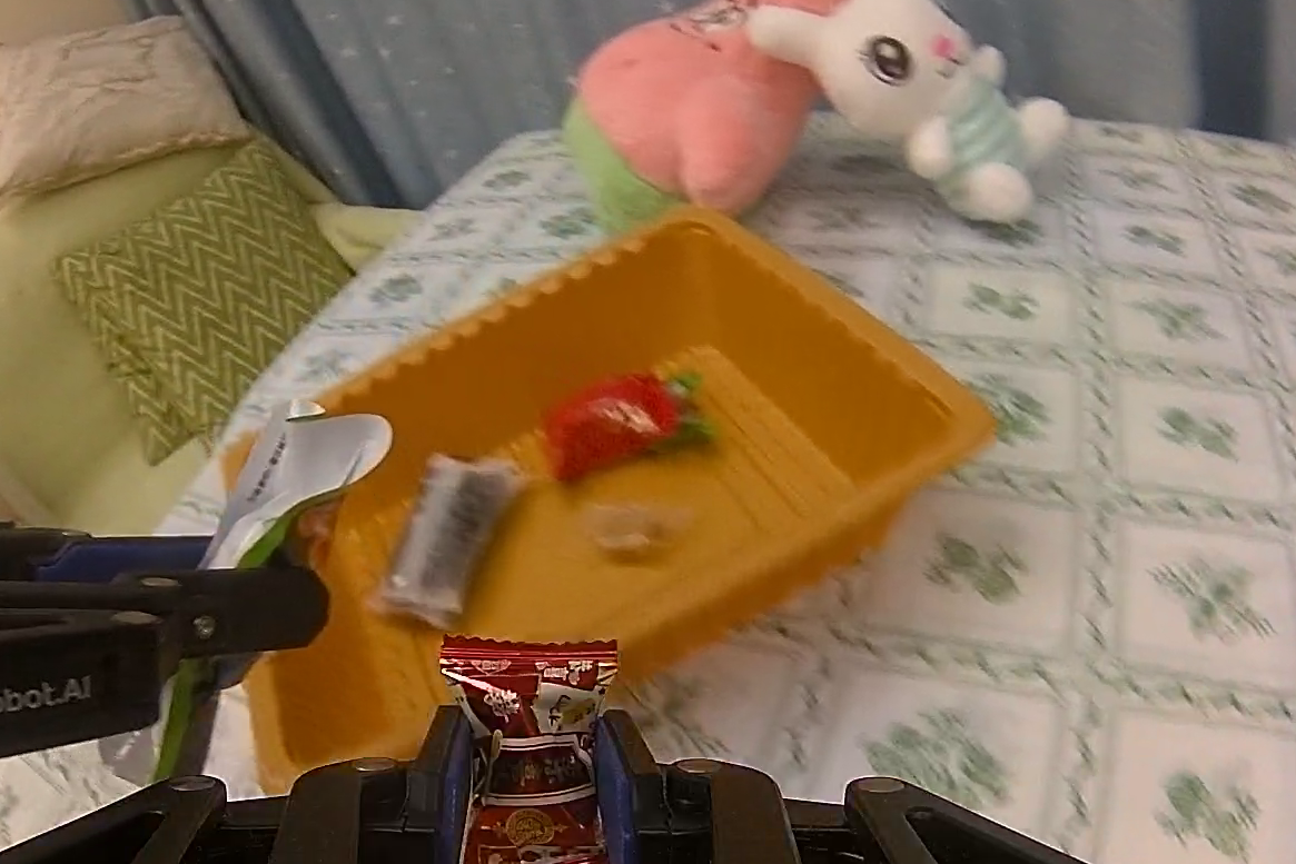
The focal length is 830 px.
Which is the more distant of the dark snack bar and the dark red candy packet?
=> The dark snack bar
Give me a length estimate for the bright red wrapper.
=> Roughly 7.1 cm
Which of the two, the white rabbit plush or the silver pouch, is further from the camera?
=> The white rabbit plush
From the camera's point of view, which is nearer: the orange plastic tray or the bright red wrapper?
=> The orange plastic tray
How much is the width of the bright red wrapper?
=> Roughly 3.8 cm
